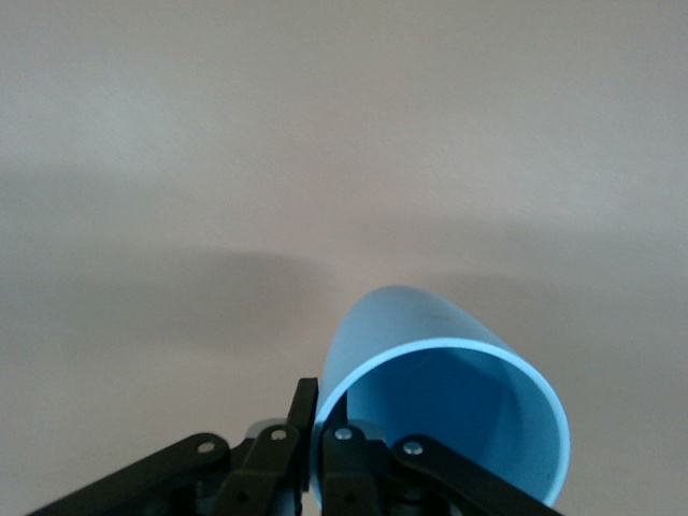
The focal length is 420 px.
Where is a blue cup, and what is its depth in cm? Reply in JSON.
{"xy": [447, 402], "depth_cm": 19.2}
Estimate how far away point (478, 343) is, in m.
0.118
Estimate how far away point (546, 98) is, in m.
0.311
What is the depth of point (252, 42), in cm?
29.0
